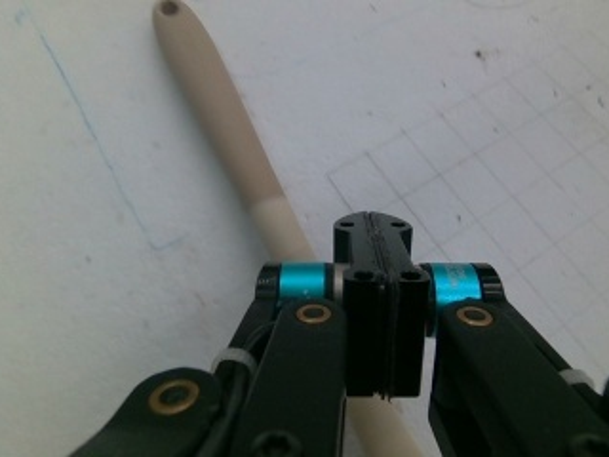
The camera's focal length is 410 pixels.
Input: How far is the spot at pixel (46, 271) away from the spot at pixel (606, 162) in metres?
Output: Somewhere around 0.225 meters.
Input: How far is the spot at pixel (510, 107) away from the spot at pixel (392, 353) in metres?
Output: Somewhere around 0.147 meters.
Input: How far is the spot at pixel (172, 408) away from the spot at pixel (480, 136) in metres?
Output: Somewhere around 0.163 meters.
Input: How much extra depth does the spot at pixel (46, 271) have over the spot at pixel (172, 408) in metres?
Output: 0.097 meters.
